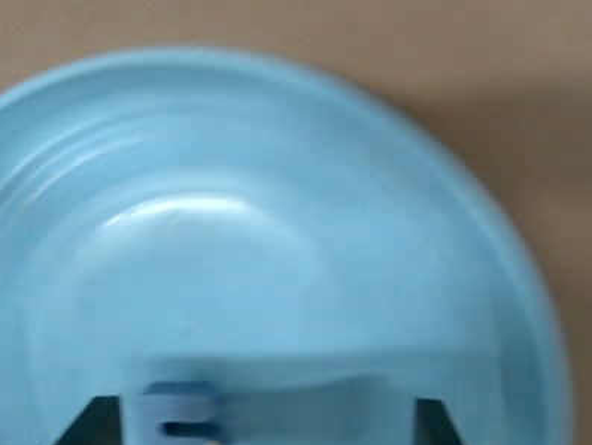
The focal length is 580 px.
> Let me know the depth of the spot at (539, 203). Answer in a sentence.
Measured from the camera, the spot at (539, 203) is 160 millimeters away.
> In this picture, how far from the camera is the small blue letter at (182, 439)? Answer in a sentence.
From the lens, the small blue letter at (182, 439) is about 177 millimeters away.
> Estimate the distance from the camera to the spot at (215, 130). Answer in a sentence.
The z-distance from the camera to the spot at (215, 130) is 161 millimeters.
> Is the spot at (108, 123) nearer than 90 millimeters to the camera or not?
No
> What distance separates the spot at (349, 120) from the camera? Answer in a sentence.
The estimated depth of the spot at (349, 120) from the camera is 141 millimeters.
